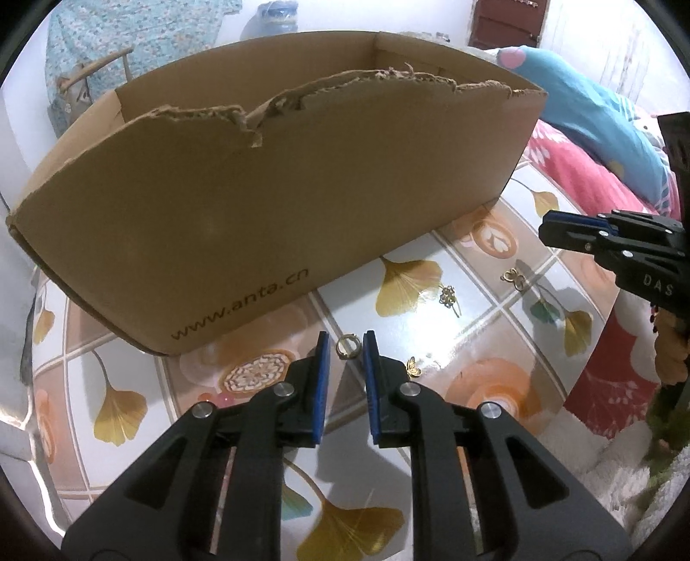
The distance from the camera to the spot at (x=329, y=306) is 14 cm.
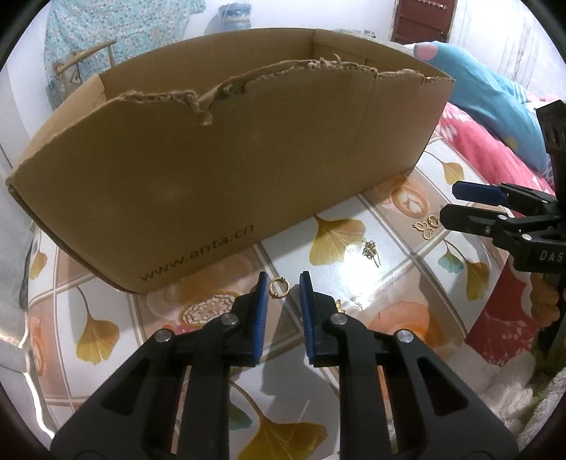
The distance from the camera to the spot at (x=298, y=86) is 7 cm.
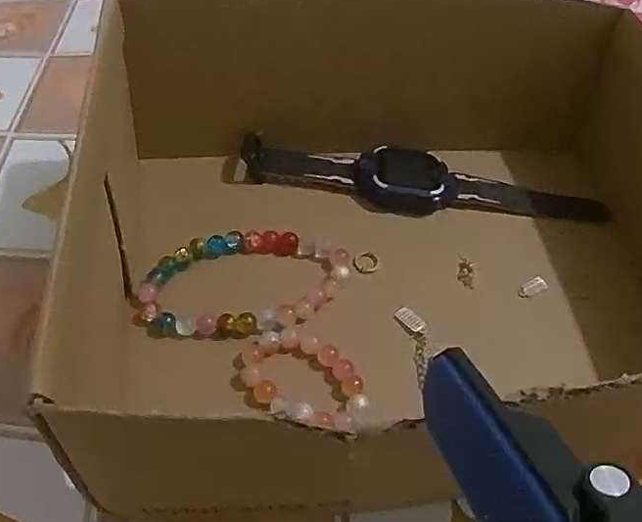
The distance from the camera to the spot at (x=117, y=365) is 23 cm.
